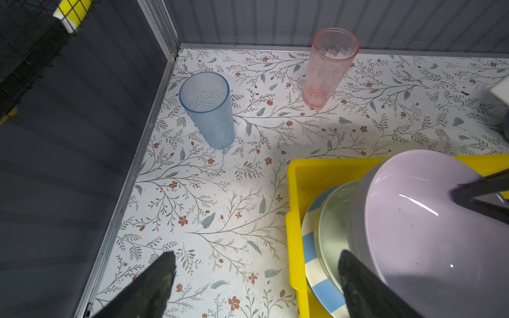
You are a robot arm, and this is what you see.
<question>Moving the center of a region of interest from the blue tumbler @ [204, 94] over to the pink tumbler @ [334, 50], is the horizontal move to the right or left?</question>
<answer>right</answer>
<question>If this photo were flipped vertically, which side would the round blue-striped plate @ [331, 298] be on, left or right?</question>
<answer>right</answer>
